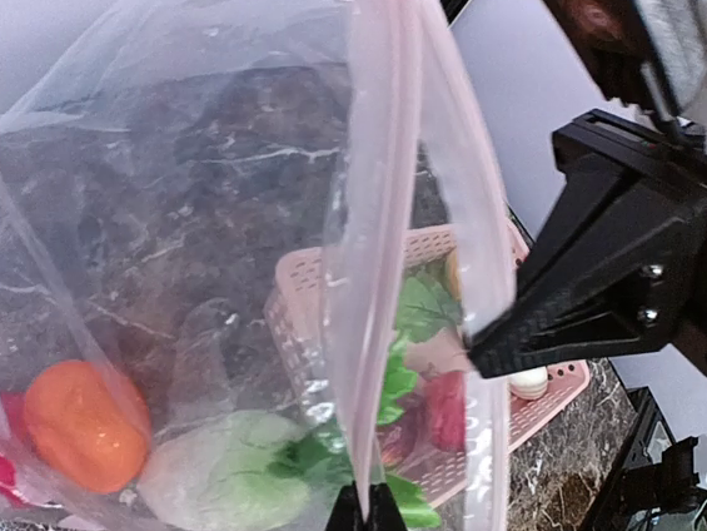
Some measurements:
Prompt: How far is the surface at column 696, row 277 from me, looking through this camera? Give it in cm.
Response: I'd say 10.7cm.

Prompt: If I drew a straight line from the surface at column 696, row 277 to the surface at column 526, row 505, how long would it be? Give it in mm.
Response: My estimate is 389mm.

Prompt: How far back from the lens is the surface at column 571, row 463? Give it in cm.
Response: Somewhere near 44.6cm.

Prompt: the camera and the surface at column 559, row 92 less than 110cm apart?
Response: Yes.

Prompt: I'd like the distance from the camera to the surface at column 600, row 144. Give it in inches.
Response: It's about 5.0in away.

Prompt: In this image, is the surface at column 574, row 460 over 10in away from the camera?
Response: Yes.

